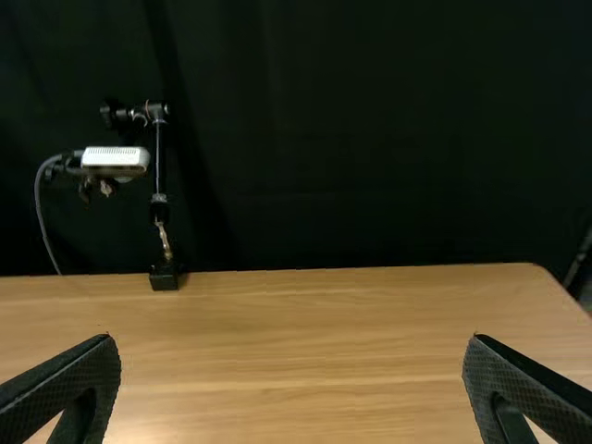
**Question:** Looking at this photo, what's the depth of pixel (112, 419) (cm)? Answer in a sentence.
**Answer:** The range from the camera to pixel (112, 419) is 44.5 centimeters.

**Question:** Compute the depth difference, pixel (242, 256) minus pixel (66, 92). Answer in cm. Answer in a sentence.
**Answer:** The camera's distance to pixel (242, 256) is greater than its distance to pixel (66, 92) by 17.9 centimeters.

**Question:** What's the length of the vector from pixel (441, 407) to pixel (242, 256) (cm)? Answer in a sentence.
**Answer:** The 3D distance between pixel (441, 407) and pixel (242, 256) comes to 50.2 centimeters.

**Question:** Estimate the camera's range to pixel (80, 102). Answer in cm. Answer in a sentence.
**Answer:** Judging by eye, pixel (80, 102) is 65.0 centimeters from the camera.

